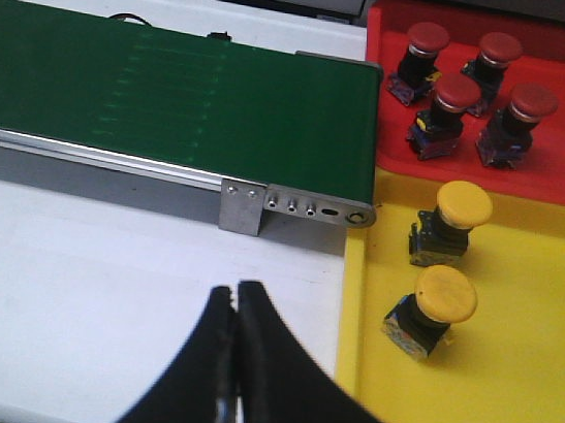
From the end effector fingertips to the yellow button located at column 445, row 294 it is 242mm.
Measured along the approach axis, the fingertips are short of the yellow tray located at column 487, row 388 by 191mm.
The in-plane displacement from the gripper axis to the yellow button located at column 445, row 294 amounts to 128mm right and 104mm down.
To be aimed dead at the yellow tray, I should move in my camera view down.
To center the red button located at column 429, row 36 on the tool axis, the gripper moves 173mm right and 34mm up.
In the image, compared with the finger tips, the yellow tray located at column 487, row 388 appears lower.
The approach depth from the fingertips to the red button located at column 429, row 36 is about 388mm.
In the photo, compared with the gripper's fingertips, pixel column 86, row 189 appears higher.
